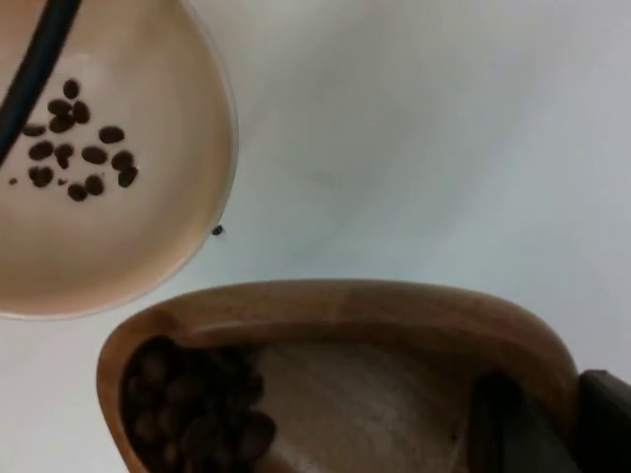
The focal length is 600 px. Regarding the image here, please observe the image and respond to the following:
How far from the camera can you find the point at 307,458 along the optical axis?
142 millimetres

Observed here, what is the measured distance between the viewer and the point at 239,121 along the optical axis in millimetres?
341

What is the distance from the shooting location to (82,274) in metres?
0.279

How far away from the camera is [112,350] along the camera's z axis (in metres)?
0.132

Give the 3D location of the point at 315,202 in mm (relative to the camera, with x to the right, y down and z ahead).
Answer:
(1, -30, 351)

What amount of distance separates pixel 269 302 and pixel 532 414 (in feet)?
0.168

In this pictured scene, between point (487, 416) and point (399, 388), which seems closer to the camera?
point (487, 416)

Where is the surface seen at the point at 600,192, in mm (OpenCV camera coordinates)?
(181, -39, 384)

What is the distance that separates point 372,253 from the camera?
35.8 cm

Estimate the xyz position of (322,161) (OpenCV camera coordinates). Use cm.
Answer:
(0.5, -5.4, 35.1)

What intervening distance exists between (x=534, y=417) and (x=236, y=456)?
6.8cm

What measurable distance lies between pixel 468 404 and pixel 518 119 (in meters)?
0.288

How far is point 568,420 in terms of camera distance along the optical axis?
0.379 feet

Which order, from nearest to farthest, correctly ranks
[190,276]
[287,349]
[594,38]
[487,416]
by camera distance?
[487,416] → [287,349] → [190,276] → [594,38]

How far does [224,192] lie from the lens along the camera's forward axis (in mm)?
253

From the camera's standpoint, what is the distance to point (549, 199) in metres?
0.378

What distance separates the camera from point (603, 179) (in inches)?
15.11

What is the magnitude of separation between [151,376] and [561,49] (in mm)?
345

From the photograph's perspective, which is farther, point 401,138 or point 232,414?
point 401,138

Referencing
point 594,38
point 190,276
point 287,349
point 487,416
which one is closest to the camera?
point 487,416

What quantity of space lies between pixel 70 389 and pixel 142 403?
225 mm

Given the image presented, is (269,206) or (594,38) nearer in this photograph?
(269,206)
